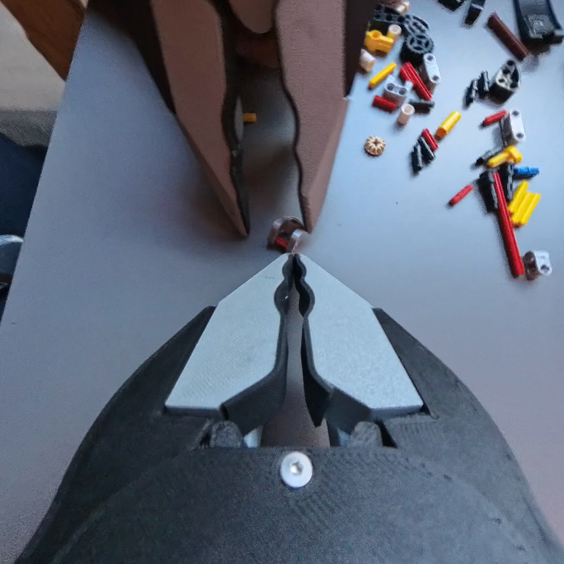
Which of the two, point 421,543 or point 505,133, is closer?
point 421,543

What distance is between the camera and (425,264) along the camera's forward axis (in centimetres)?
15.2

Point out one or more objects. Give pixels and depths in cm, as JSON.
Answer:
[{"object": "connector", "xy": [286, 235], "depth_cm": 15.8}]

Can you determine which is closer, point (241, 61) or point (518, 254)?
point (518, 254)

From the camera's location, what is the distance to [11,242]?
7.04 inches

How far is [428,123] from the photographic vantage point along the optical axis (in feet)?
0.565

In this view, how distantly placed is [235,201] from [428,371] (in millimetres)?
112

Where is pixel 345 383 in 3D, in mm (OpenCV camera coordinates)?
(17, 26, 69)

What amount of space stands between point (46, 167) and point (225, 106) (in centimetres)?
13.2

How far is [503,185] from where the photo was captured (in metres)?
0.157

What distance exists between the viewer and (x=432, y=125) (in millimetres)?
172

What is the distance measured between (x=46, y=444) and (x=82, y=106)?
0.200 meters

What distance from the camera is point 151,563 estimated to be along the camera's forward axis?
0.132 feet

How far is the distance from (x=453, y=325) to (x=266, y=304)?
112 mm

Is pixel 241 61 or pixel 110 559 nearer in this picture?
pixel 110 559

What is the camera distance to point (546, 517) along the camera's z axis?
0.400ft

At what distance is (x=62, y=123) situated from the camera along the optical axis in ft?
0.597

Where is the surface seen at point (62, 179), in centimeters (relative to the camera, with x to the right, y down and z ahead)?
(-13.3, -6.3, 17.4)
